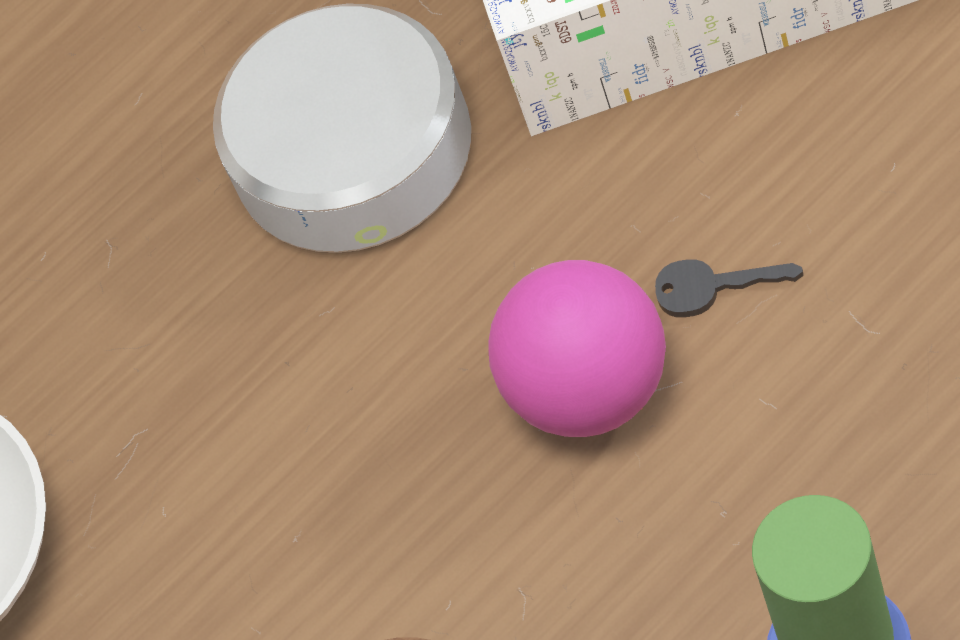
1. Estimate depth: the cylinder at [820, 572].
~0.885 m.
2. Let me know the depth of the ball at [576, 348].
~1.014 m.
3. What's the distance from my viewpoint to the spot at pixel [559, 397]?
~1.020 m.
